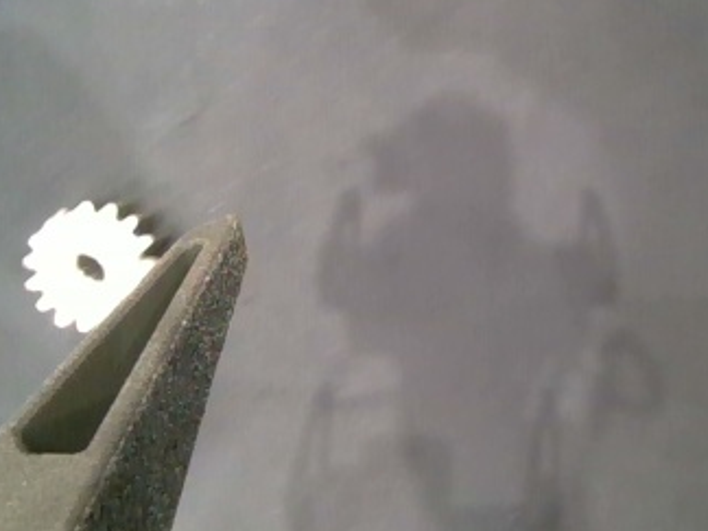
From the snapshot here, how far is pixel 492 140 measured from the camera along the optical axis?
0.304 meters

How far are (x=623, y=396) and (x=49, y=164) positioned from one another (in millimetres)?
279

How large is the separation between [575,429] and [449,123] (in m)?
0.155

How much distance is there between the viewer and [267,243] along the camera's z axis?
0.324m

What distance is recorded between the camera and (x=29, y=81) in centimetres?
32.1

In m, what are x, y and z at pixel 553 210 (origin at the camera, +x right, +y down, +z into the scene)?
(0.089, -0.024, 0.307)

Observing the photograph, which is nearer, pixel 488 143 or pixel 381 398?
pixel 488 143

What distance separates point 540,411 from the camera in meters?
0.327

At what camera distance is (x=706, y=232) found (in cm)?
30.1

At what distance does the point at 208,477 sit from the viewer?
0.352 m

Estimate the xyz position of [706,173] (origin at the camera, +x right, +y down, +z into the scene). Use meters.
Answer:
(0.156, -0.041, 0.295)

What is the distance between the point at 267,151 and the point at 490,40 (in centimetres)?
10.7

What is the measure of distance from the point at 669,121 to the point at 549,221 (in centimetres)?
6.8

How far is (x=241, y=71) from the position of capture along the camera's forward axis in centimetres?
31.0

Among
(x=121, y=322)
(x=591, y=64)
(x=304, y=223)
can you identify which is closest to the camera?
(x=121, y=322)

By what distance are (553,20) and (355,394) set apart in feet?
0.619

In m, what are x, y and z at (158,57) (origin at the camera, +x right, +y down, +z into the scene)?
(-0.081, -0.088, 0.313)

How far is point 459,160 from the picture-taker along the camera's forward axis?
0.307m

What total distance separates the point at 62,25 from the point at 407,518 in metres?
0.270

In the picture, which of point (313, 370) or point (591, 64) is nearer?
point (591, 64)

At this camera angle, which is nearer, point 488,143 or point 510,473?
point 488,143

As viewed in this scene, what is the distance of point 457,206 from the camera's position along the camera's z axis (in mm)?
311

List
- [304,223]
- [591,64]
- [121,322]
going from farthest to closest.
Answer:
[304,223]
[591,64]
[121,322]
